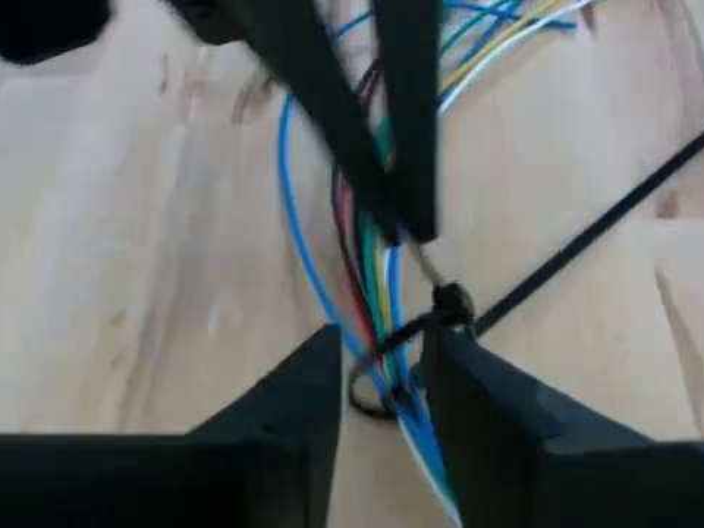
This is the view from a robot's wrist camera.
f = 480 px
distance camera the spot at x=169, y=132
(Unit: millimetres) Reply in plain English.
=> 192 mm.
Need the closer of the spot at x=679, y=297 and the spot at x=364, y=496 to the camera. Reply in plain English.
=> Looks like the spot at x=364, y=496.
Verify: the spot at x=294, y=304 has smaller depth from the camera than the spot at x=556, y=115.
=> Yes
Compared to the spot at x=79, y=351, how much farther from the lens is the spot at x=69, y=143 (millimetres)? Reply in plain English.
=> Looks like 39 mm.
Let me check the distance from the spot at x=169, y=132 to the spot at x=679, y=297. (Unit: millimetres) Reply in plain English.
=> It's about 195 mm.
